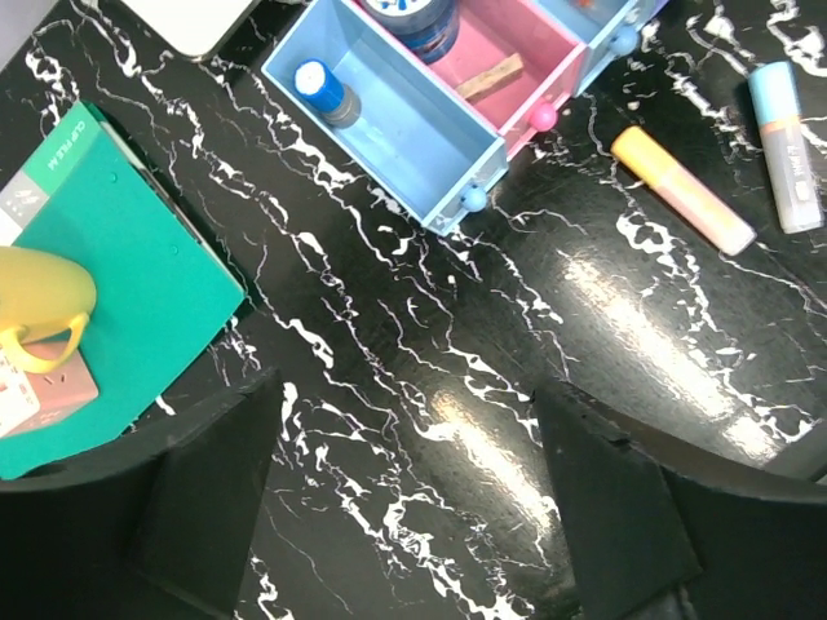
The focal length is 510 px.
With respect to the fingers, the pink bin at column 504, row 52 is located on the right.
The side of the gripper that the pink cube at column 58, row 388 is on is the left.
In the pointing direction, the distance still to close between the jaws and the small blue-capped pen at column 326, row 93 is twenty-seven centimetres.
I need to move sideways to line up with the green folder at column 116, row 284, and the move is twenty-six centimetres to the left.
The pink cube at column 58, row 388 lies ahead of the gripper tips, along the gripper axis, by fourteen centimetres.
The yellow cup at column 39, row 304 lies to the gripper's left.
